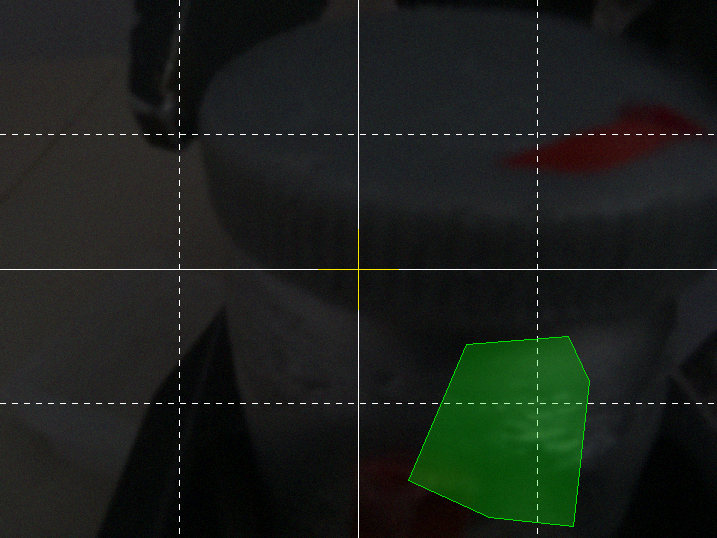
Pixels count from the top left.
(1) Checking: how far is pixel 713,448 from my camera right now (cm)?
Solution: 6.2 centimetres
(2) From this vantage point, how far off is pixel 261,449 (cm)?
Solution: 6.2 centimetres
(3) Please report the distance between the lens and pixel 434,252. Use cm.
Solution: 5.2 centimetres
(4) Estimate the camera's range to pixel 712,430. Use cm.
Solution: 6.4 centimetres
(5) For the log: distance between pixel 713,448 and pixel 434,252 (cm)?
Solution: 4.0 centimetres
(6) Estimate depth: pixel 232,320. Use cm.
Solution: 6.1 centimetres
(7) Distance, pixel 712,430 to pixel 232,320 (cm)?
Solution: 5.6 centimetres
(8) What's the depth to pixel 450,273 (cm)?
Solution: 5.3 centimetres
